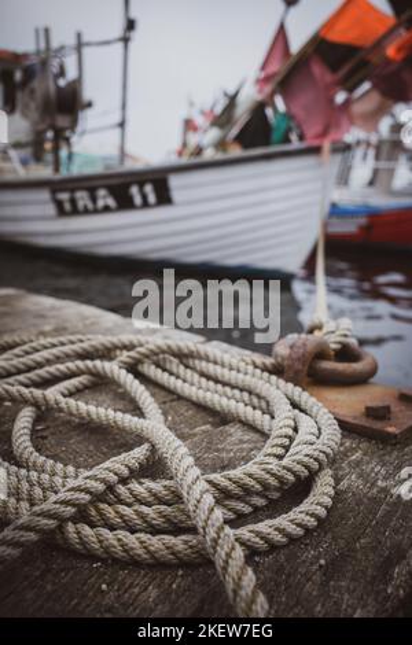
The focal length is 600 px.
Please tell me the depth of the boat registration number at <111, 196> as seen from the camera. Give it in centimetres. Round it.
about 448 centimetres

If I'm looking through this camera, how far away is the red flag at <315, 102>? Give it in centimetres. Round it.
about 415 centimetres

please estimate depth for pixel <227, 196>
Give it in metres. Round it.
about 4.31 metres

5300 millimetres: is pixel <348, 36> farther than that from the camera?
no

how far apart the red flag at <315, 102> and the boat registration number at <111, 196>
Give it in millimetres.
about 1601 millimetres

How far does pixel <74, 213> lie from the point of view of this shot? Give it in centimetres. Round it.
about 471 centimetres

